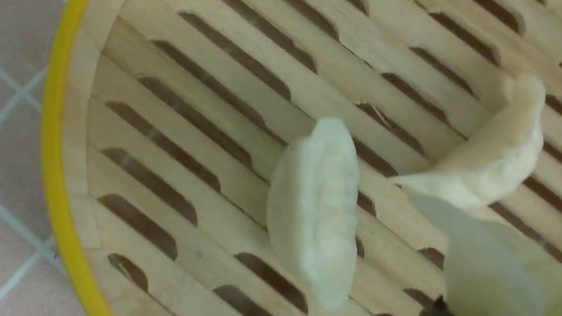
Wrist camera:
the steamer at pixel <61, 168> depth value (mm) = 190
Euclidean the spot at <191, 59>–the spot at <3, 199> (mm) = 96
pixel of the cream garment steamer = Not in frame.
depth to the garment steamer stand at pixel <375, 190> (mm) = Garment steamer stand not visible.
